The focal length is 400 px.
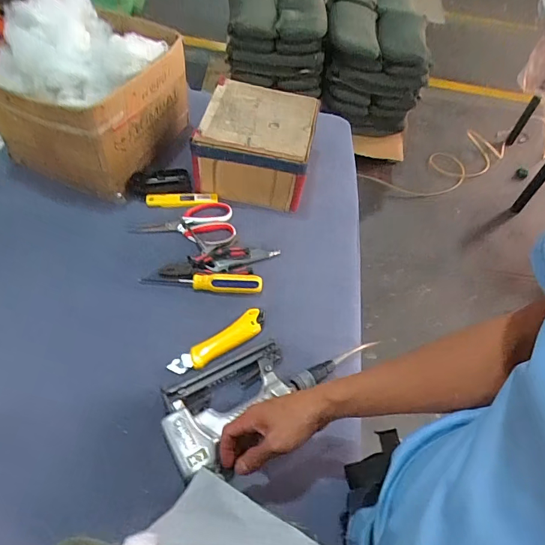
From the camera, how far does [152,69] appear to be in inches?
28.55

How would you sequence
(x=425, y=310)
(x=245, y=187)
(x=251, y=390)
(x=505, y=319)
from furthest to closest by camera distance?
1. (x=425, y=310)
2. (x=245, y=187)
3. (x=251, y=390)
4. (x=505, y=319)

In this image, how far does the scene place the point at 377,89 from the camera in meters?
1.813

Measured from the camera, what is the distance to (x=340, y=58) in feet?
5.890

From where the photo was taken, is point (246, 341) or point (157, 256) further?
point (157, 256)

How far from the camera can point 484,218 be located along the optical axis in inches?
77.52

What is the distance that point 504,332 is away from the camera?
381 mm

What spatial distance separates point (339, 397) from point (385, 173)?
1752 millimetres

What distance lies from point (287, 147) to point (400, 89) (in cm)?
126.7

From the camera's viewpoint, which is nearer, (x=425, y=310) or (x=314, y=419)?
(x=314, y=419)

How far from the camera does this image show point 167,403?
0.532m

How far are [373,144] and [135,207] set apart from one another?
154.0 centimetres

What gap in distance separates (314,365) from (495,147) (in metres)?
2.151

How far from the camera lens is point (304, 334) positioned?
65.0 cm

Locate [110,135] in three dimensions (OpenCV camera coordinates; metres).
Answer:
(-0.276, -0.233, 0.686)

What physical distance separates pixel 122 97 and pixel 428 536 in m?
0.712

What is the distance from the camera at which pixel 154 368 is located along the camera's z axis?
582 millimetres

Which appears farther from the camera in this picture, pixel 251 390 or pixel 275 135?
pixel 275 135

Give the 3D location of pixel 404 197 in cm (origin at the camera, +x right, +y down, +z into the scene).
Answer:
(63.7, -36.1, 194.5)

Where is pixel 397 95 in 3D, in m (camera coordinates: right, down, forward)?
(0.559, -0.792, 1.797)

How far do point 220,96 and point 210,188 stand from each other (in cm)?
18.4

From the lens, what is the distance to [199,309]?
0.659 meters

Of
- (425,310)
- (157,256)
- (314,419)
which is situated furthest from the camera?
(425,310)
